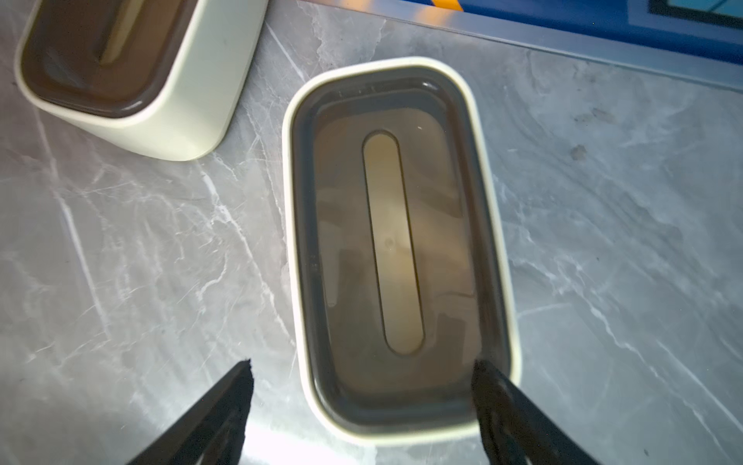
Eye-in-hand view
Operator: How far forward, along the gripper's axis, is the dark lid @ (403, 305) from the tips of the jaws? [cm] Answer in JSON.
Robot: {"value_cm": 4.8}
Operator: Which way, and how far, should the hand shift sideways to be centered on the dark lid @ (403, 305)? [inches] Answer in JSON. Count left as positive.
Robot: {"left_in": -0.8}
